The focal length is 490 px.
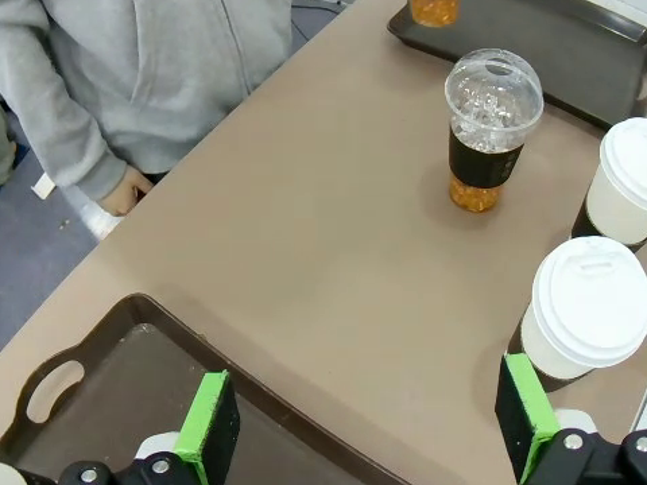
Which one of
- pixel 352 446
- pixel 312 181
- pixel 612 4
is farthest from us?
pixel 612 4

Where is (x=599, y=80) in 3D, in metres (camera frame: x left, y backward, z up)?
(-0.399, -0.599, 0.228)

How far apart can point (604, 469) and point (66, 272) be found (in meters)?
1.757

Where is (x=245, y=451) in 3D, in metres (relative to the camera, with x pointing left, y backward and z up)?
(0.067, -0.408, -0.189)

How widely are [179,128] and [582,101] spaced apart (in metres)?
0.548

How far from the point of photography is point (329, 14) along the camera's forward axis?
2.247 m

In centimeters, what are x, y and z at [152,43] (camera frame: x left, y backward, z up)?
(19.6, -50.9, 23.0)

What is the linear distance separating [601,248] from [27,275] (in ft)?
5.896

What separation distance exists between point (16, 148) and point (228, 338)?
6.647ft

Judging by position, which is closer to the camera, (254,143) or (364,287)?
(364,287)

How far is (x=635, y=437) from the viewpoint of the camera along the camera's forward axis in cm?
8.7

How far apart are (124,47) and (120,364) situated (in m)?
0.355

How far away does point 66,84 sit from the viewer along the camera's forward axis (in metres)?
0.555

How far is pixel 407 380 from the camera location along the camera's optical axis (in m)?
0.432

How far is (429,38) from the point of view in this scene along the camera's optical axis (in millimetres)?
668

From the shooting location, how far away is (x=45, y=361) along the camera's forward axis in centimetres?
42.7

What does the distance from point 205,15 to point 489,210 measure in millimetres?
408

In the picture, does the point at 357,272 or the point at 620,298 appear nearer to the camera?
the point at 620,298

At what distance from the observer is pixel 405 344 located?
1.473 feet

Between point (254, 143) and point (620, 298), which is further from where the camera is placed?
point (254, 143)

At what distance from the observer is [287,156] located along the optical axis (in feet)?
1.898

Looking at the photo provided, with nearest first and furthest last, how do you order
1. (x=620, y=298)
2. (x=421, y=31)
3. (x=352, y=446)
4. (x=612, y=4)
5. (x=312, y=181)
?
(x=620, y=298)
(x=352, y=446)
(x=312, y=181)
(x=421, y=31)
(x=612, y=4)

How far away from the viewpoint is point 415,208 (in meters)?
0.524
